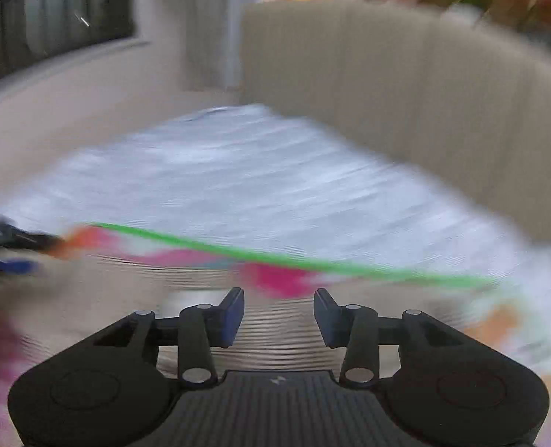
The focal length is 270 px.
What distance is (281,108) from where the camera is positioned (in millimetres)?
655

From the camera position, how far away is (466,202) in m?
0.413

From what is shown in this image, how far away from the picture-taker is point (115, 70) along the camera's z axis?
41.56 inches

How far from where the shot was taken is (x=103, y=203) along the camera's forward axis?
38.7cm

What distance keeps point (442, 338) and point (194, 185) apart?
0.411m

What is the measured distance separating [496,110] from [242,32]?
0.656 m

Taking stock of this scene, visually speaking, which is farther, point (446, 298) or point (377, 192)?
point (377, 192)

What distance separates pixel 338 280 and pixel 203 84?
1.428 meters

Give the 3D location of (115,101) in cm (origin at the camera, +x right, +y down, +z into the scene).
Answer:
(-81.3, -62.5, 114.0)

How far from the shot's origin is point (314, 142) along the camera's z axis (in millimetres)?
555

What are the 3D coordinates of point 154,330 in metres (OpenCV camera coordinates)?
(-0.040, 0.035, 0.079)

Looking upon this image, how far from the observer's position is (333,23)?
17.94 inches

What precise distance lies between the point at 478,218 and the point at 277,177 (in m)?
0.361

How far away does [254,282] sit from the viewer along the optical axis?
289 mm

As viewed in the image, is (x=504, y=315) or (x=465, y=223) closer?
(x=504, y=315)

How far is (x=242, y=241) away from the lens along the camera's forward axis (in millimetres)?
339

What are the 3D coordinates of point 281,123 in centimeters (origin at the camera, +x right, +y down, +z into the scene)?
(1.5, -23.5, 62.1)

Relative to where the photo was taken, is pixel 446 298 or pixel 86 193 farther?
pixel 86 193

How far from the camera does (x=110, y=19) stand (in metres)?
0.904

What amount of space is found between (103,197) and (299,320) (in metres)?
0.381

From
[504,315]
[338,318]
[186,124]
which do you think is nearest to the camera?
[338,318]

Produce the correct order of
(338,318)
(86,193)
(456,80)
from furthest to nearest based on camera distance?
(86,193) → (456,80) → (338,318)

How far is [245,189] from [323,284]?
0.203m
